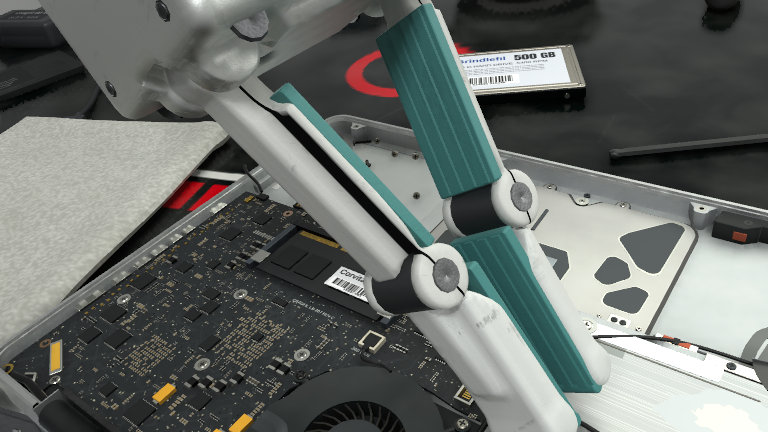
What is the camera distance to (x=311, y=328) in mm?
251

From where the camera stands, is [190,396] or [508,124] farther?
[508,124]

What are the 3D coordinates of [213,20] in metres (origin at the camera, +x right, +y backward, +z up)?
(-0.032, -0.120, 0.037)

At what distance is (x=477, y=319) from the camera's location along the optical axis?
167 mm

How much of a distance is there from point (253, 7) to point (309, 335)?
15.0 centimetres

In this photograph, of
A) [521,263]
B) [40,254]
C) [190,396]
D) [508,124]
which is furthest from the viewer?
[508,124]

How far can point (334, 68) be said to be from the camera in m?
0.507

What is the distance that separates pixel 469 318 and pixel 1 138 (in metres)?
0.416

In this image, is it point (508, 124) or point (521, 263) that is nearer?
point (521, 263)

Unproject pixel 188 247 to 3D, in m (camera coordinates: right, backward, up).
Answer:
(-0.094, -0.306, -0.015)

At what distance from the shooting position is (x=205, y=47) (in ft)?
0.425

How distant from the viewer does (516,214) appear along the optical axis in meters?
0.181

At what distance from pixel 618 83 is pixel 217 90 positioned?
1.126 feet

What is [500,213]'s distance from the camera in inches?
7.12

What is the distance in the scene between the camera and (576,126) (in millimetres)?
383

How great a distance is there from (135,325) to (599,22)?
41.7cm

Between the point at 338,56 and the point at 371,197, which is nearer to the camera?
the point at 371,197

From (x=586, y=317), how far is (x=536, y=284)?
2.40 inches

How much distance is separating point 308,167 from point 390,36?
6.0 centimetres

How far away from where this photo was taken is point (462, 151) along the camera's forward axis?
186mm

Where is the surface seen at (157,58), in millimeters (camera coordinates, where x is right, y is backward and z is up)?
(-48, -134, 33)

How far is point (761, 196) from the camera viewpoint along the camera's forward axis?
1.005 feet

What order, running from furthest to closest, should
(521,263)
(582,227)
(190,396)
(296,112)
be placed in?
1. (582,227)
2. (190,396)
3. (521,263)
4. (296,112)
